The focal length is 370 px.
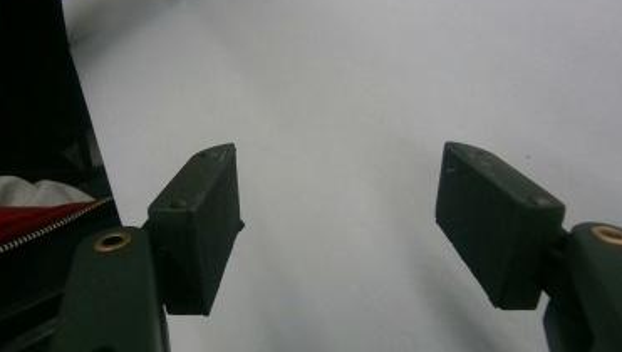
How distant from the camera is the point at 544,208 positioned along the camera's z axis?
71mm

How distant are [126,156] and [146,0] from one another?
0.618 ft

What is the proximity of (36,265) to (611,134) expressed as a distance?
12.78 inches

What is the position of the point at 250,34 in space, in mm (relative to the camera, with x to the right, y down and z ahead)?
(-44, -104, 267)

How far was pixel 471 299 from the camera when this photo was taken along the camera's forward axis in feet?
0.444

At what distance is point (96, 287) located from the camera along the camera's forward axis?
0.060 meters

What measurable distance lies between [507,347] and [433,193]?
0.064 m

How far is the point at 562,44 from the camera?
16.6cm

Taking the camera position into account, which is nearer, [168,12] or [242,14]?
[242,14]

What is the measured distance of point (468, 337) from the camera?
0.428 ft

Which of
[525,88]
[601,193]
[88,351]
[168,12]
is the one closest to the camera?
[88,351]

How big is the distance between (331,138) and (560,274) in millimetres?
137

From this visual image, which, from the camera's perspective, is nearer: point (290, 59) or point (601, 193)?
point (601, 193)

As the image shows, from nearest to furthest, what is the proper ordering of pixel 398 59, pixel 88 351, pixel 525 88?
pixel 88 351 < pixel 525 88 < pixel 398 59

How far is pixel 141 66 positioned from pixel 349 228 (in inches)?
9.65

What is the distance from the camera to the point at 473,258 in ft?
0.293

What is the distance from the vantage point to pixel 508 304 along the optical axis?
3.12 inches

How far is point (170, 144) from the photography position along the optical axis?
0.818ft

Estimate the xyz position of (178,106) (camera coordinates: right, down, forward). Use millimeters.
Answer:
(-96, -50, 264)

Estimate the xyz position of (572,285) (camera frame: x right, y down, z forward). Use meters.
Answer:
(0.047, 0.020, 0.065)

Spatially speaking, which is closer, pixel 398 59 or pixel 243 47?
pixel 398 59

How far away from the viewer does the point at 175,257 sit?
2.96 inches
